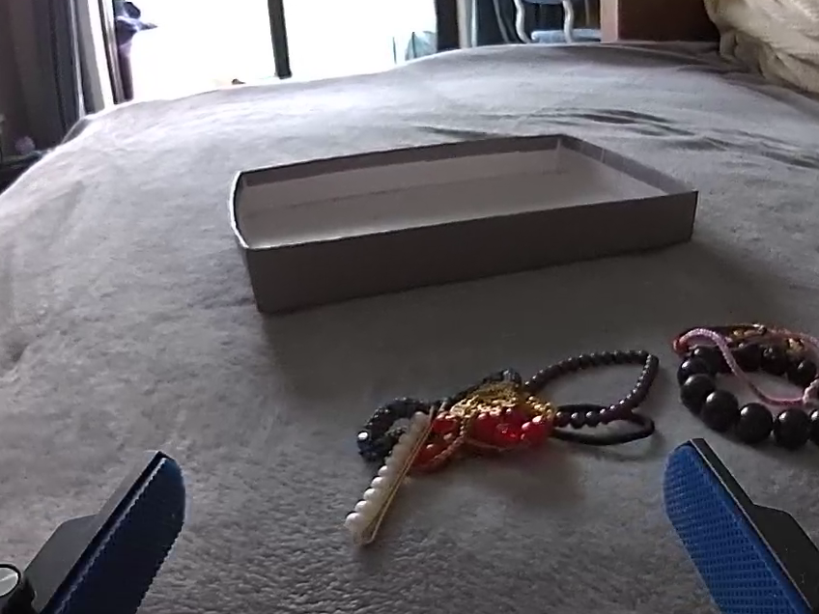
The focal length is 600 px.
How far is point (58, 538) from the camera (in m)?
0.07
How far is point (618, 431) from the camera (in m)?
0.21
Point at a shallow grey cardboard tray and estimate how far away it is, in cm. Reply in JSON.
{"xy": [389, 257], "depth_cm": 31.8}
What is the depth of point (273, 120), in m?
0.83
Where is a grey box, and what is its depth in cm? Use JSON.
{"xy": [325, 248], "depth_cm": 30.5}
